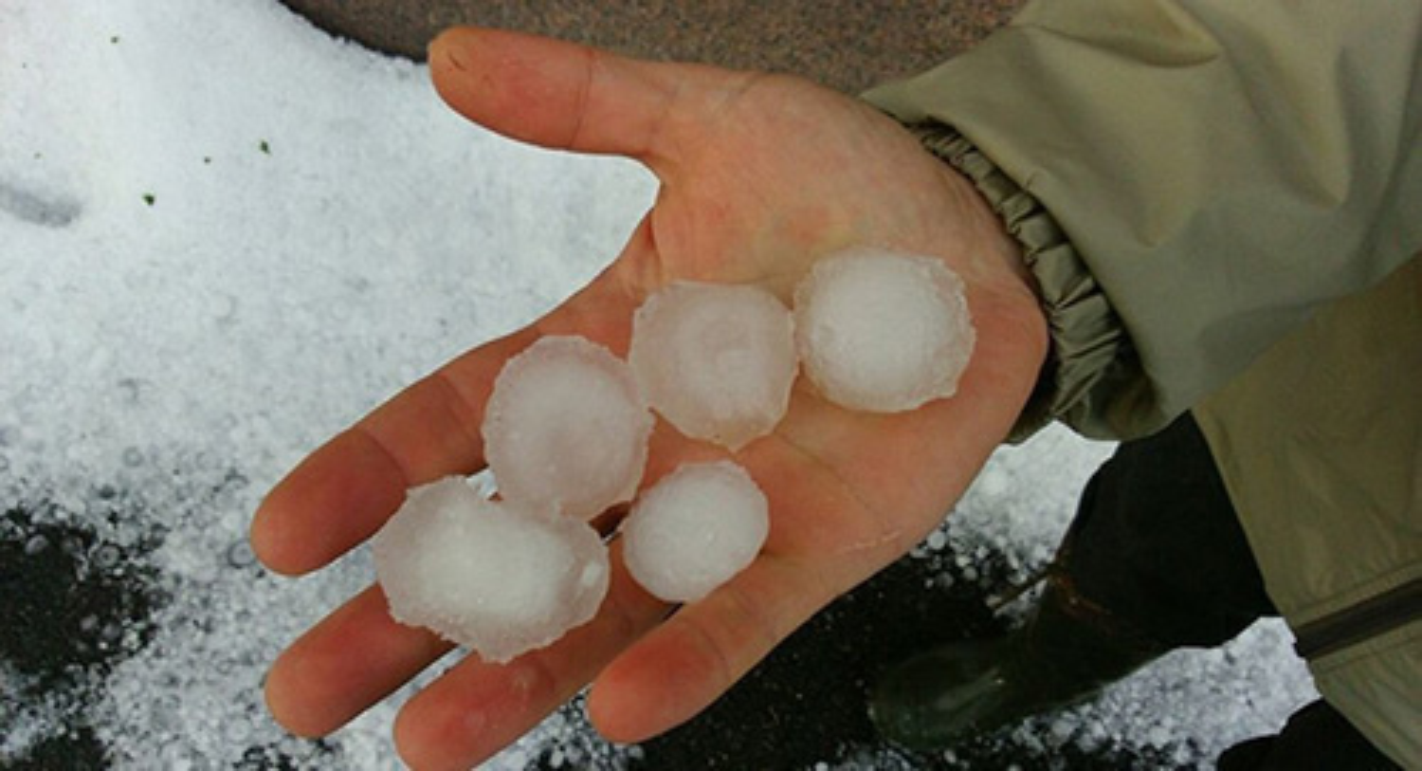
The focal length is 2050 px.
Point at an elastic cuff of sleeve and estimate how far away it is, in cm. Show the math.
Location: (1056, 291)
Edges: (948, 126), (1107, 431)
Size in pixels = sqrt((1107 - 948)^2 + (431 - 126)^2) = 344 px
Real size: about 7.7 cm
Depth = focal length * real size / size in pixels = 2050 * 7.7 / 344 = 45.9 cm
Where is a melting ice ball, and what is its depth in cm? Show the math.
Location: (487, 570)
Edges: (371, 544), (604, 596)
Size in pixels = sqrt((604 - 371)^2 + (596 - 544)^2) = 239 px
Real size: about 5.3 cm
Depth = focal length * real size / size in pixels = 2050 * 5.3 / 239 = 45.5 cm
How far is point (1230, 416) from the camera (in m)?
0.496
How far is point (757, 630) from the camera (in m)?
0.446
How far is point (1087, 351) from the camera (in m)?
0.459
